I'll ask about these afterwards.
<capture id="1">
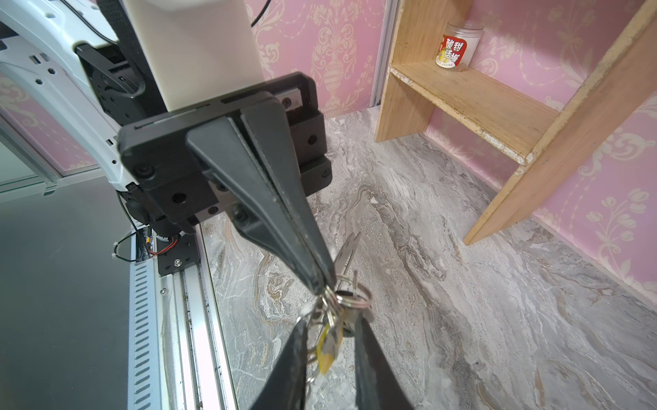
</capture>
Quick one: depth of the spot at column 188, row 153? It's roughly 106 mm from the lens.
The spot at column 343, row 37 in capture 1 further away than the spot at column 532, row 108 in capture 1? yep
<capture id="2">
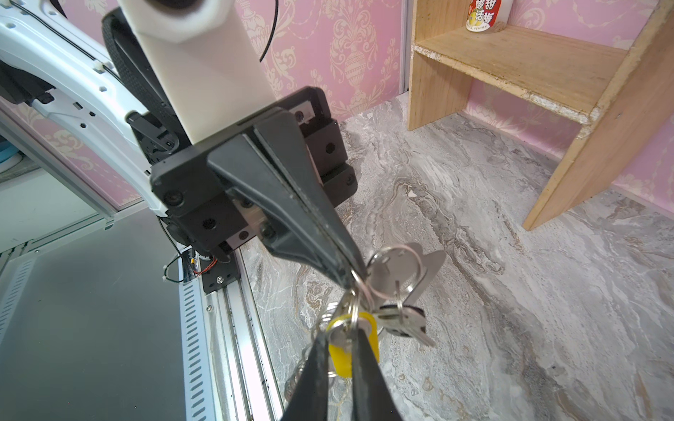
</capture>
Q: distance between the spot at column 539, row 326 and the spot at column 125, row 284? 765 mm or so.
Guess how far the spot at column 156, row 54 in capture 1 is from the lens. Close to 97 mm.
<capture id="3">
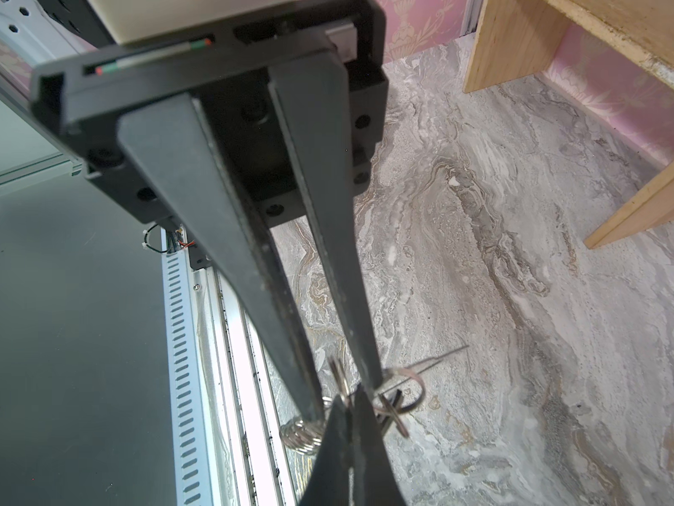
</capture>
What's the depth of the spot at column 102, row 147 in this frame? It's roughly 77 mm from the lens.
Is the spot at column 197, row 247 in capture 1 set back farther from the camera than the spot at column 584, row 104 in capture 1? yep
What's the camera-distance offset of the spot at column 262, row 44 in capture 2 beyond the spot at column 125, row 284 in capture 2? Estimated 110 mm.
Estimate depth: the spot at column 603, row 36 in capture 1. Roughly 404 mm from the viewpoint.
